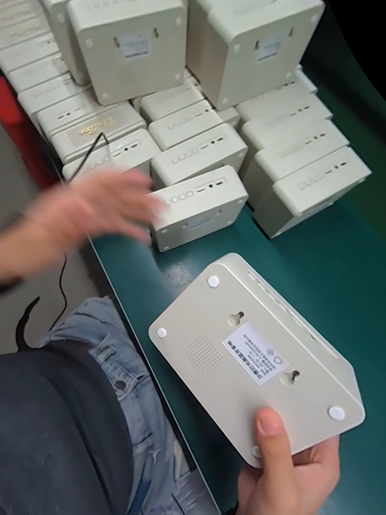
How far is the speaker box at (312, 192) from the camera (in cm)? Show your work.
Endpoints: (256, 221), (361, 160)
True span ~ 19.0 cm
Span in pixels = sqrt((361 - 256)**2 + (221 - 160)**2) = 121 px
Focal length ~ 240 px
Depth = focal length * true span / span in pixels = 240 * 19.0 / 121 = 37.7 cm
